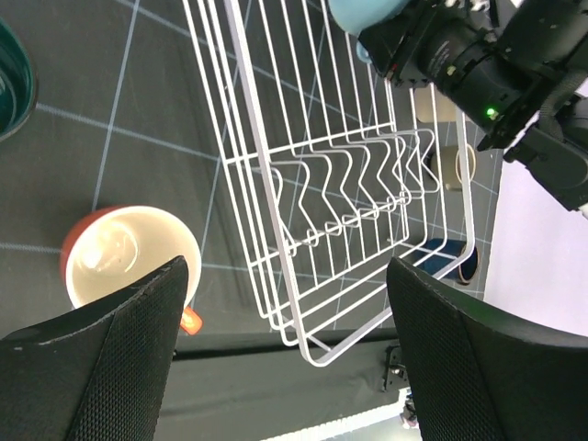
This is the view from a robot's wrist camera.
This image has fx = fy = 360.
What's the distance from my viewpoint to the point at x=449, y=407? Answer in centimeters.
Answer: Approximately 9.2 cm.
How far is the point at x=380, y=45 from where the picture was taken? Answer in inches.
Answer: Approximately 15.1 in.
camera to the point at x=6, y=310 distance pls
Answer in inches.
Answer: Approximately 10.6 in.
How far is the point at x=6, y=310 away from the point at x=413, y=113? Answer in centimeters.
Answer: Approximately 52.4 cm.
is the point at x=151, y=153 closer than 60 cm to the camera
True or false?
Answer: True.
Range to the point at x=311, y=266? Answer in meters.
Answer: Approximately 0.457 m.
